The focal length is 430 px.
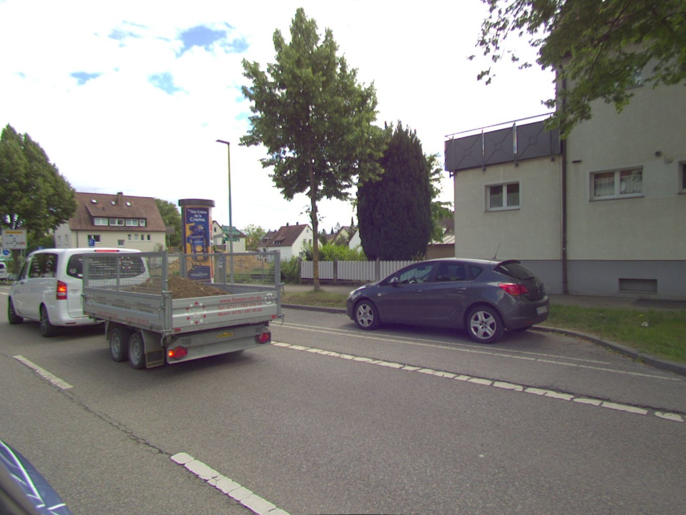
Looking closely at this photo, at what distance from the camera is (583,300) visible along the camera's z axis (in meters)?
11.1

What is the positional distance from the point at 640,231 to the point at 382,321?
758 centimetres

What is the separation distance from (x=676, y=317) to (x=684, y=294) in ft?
12.6

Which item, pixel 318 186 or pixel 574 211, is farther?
pixel 318 186

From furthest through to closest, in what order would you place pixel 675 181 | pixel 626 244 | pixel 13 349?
1. pixel 626 244
2. pixel 675 181
3. pixel 13 349

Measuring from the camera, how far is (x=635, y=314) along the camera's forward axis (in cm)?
817

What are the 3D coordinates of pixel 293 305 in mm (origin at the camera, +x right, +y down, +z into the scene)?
(-731, 695, 6364)

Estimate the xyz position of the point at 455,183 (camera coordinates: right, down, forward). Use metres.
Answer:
(3.89, -2.47, 14.63)

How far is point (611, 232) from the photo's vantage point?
450 inches

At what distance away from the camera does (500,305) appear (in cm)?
703

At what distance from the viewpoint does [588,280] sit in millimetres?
11910

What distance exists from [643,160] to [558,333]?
20.3 ft

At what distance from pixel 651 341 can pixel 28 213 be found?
141 feet

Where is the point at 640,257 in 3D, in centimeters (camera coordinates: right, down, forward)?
(789, -1, 1098)

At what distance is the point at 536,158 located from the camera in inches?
502

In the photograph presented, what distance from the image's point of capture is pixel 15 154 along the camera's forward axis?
35.6 metres

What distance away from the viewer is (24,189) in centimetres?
3641

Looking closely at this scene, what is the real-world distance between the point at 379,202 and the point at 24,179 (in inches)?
1337

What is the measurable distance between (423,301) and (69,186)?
43.6m

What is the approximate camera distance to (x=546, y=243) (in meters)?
12.6

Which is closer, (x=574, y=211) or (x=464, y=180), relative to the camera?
(x=574, y=211)

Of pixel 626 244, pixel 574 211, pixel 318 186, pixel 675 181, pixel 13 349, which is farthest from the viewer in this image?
pixel 318 186

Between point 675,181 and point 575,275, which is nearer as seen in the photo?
point 675,181
